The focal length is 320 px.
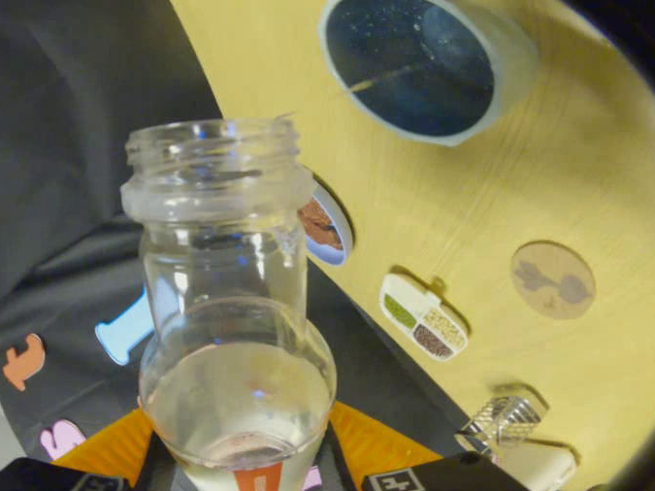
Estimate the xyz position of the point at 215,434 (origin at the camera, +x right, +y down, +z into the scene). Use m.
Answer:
(-0.028, 0.061, 0.070)

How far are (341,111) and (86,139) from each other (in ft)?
2.444

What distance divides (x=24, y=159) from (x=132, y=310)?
23.46 inches

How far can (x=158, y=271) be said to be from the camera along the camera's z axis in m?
0.068

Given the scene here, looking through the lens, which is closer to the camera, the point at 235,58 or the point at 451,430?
the point at 235,58

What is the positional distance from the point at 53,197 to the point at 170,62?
55.9 centimetres

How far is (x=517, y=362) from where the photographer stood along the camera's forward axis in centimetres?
29.1

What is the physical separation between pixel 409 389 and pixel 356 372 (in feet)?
0.449

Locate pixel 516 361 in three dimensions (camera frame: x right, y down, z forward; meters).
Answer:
(0.225, 0.137, 0.293)

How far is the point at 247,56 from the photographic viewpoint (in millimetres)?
311

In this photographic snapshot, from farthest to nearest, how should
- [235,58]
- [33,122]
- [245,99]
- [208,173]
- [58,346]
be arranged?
1. [58,346]
2. [33,122]
3. [245,99]
4. [235,58]
5. [208,173]

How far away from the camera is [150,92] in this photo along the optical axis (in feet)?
2.177

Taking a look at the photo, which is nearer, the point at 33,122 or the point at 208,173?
the point at 208,173

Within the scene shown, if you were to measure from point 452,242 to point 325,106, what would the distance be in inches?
7.59

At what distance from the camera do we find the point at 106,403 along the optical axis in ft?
2.086

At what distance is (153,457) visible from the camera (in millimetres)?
69

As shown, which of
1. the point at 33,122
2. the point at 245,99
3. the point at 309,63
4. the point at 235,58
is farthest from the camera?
the point at 33,122

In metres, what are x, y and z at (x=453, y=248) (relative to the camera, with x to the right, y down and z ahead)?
(0.124, 0.001, 0.294)

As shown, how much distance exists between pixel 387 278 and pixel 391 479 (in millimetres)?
357

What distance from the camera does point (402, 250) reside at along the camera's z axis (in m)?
0.369

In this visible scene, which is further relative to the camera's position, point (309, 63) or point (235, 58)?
point (235, 58)

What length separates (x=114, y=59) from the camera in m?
0.512

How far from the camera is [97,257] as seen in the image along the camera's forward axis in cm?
84.6
